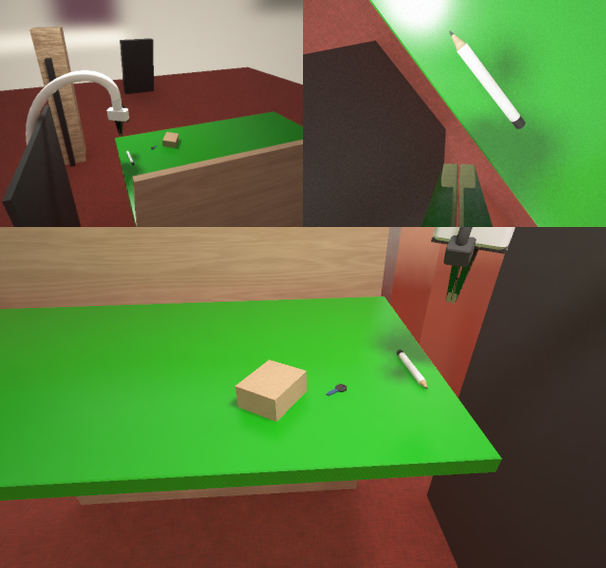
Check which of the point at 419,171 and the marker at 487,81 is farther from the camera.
the point at 419,171

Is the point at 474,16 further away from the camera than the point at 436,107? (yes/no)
no

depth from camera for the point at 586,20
0.195 meters

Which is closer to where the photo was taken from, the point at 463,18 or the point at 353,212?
the point at 463,18

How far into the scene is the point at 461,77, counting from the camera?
0.214 meters

